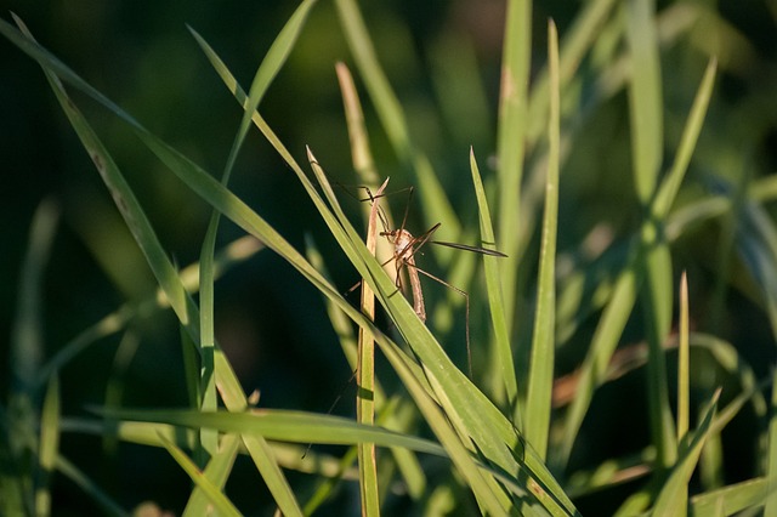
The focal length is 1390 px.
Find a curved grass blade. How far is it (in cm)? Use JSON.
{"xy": [494, 293], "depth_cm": 21.9}
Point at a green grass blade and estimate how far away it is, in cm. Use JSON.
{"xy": [545, 279], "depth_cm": 23.0}
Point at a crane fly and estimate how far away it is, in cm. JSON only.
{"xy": [412, 270], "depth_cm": 25.4}
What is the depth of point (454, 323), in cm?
27.2
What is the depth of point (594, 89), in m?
0.312
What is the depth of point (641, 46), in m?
0.279
